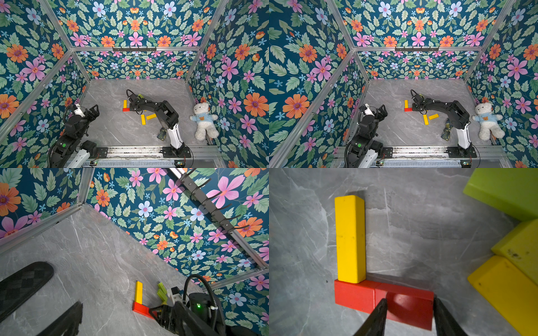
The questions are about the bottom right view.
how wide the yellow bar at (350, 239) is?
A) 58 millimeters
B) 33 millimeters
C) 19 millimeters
B
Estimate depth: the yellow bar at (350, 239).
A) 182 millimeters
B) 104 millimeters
B
